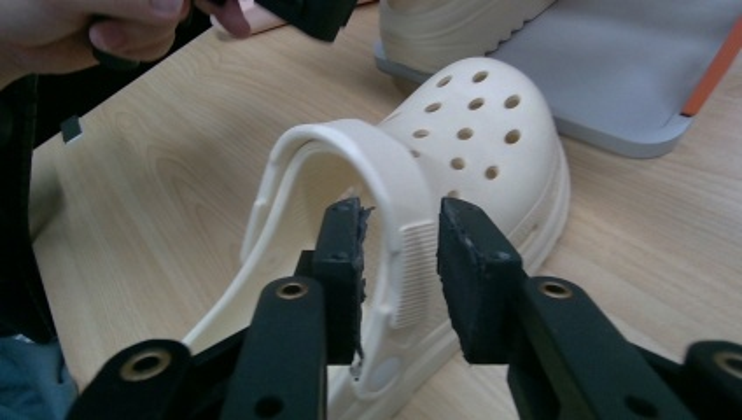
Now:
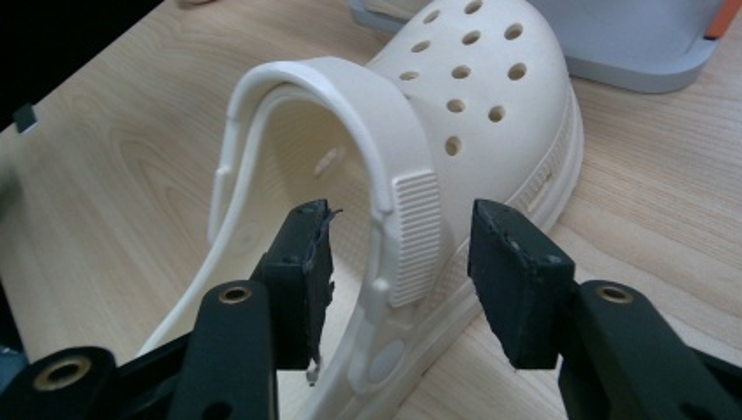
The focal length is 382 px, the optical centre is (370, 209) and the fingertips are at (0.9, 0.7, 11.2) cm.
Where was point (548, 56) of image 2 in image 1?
[541, 125]
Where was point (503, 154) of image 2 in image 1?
[495, 207]
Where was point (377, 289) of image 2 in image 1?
[381, 312]
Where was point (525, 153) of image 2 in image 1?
[514, 207]
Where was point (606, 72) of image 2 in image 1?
[594, 136]
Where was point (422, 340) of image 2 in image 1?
[415, 360]
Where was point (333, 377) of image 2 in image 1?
[339, 384]
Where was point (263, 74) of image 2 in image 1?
[300, 132]
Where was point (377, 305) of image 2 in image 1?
[380, 325]
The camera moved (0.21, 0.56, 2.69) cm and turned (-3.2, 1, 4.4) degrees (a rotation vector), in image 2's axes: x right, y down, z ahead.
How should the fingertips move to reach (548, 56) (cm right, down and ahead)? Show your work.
In image 1: (541, 125)
Lens distortion: small
Corrected for the turn = (541, 125) rotated by (3.2, -1, -4.4) degrees = (528, 90)
Shift in y = 90 − 56 = 34 px
Pixels from centre = 90 − 209 = -119 px
Depth = (focal length × move down − pixels from centre × move ahead) ÷ shift = (382 × 0.56 − (-119) × 2.69) ÷ 34 = (213.92 − (-320.11)) ÷ 34 = 534.03 ÷ 34 = 15.7 cm
Right of the camera = (x − centre x) × depth ÷ focal length = (548 − 370) × 15.7 ÷ 382 = 7.3 cm
Down from the camera = (y − centre y) × depth ÷ focal length = (56 − 209) × 15.7 ÷ 382 = -6.3 cm
From the fingertips = (right, down, depth) − fingertips = (7.3, -6.3, 15.7) − (0.9, 0.7, 11.2) = (6.4, -7.0, 4.5) cm
If I closed now, would that point be between the fingertips? no
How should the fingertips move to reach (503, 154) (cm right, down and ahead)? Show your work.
In image 1: (495, 207)
Lens distortion: small
Corrected for the turn = (495, 207) rotated by (3.2, -1, -4.4) degrees = (487, 176)
Shift in y = 176 − 154 = 22 px
Pixels from centre = 176 − 209 = -33 px
Depth = (focal length × move down − pixels from centre × move ahead) ÷ shift = (382 × 0.56 − (-33) × 2.69) ÷ 22 = (213.92 − (-88.77)) ÷ 22 = 302.69 ÷ 22 = 13.8 cm
Right of the camera = (x − centre x) × depth ÷ focal length = (503 − 370) × 13.8 ÷ 382 = 4.8 cm
Down from the camera = (y − centre y) × depth ÷ focal length = (154 − 209) × 13.8 ÷ 382 = -2.0 cm
From the fingertips = (right, down, depth) − fingertips = (4.8, -2.0, 13.8) − (0.9, 0.7, 11.2) = (3.9, -2.7, 2.6) cm
If I closed now, would that point be between the fingertips? no
